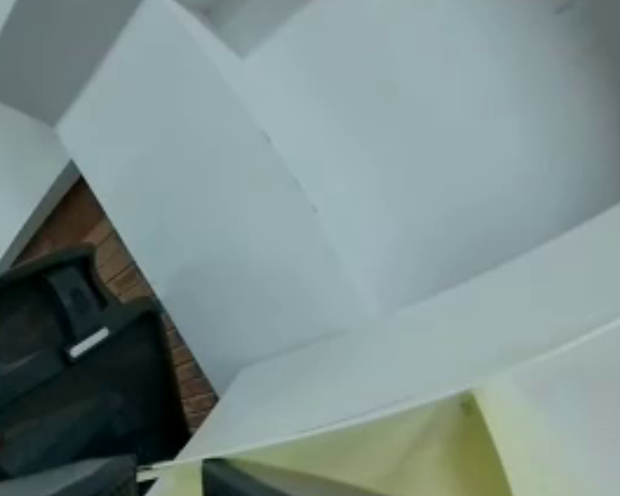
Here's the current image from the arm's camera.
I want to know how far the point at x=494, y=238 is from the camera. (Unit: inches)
28.5
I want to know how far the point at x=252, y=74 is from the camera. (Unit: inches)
28.7
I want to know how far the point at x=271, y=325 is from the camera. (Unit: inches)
26.9
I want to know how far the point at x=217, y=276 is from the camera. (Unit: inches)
26.8
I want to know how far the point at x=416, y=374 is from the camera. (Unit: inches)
16.3
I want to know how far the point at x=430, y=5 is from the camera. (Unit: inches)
25.0
